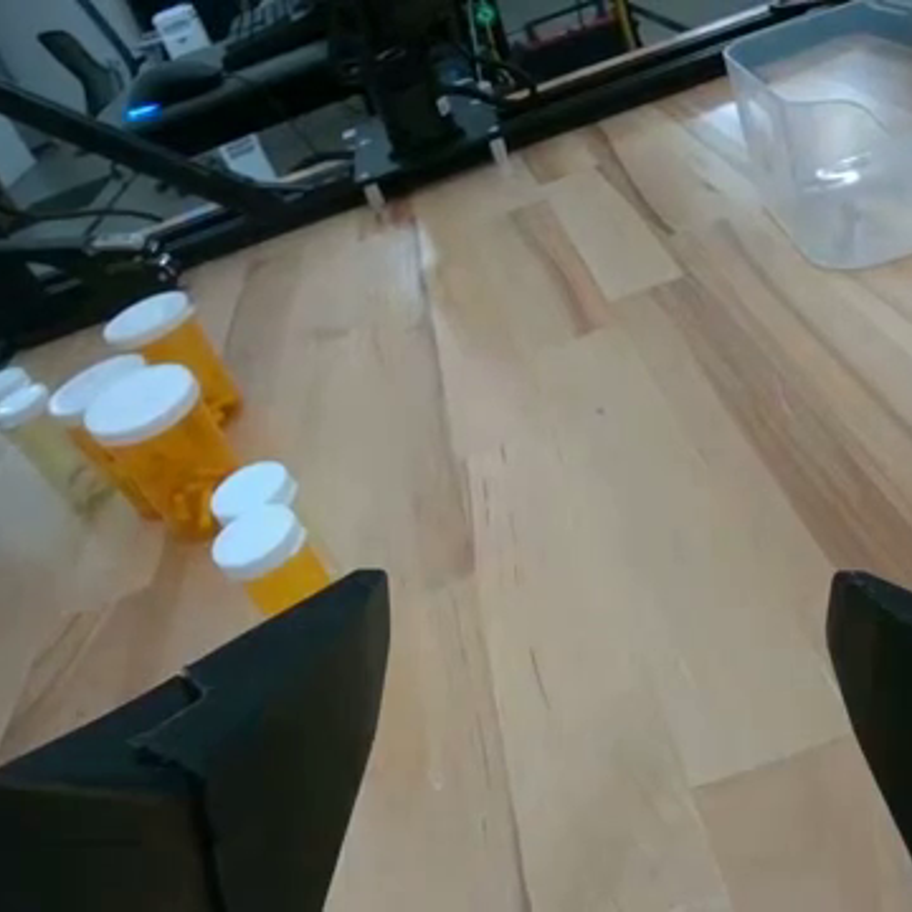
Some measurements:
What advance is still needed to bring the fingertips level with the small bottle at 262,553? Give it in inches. around 4.6 in
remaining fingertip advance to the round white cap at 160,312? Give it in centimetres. around 31.4 cm
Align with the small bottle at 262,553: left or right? left
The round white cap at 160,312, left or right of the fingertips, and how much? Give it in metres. left: 0.203 m
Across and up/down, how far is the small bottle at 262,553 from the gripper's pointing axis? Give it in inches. left: 3.6 in, down: 2.1 in
